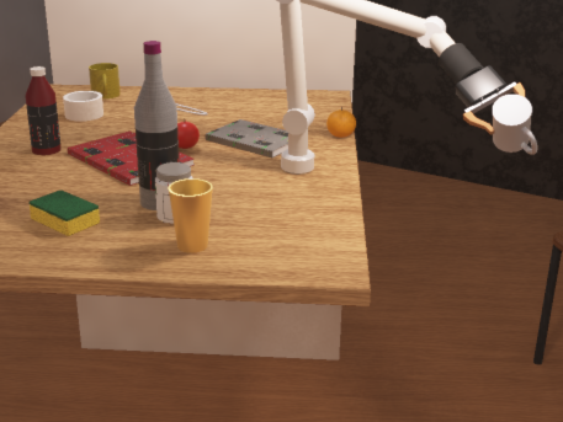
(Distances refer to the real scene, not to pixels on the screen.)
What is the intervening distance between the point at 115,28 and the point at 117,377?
108.3cm

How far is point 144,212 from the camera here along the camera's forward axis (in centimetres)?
145.7

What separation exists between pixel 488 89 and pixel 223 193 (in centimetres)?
53.4

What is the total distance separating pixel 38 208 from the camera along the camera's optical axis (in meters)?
1.394

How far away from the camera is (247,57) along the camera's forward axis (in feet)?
7.315

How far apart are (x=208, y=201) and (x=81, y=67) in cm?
114.4

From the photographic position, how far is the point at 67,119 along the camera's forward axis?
1.926 meters

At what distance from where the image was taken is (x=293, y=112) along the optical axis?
157.8 centimetres

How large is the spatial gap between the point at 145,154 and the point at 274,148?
0.375 metres

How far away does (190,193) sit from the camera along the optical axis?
52.45 inches

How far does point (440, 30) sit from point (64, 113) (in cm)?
93.5

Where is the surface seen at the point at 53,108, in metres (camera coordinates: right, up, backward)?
(-0.483, 0.217, -1.685)

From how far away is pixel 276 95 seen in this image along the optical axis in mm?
2126

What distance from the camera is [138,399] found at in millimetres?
2439

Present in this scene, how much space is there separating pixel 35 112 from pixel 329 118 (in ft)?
2.104

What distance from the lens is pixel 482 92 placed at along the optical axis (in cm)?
151.4

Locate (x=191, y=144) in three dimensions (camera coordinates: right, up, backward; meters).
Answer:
(-0.195, 0.144, -1.735)

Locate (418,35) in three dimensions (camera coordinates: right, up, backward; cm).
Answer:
(27.2, 35.1, -160.8)
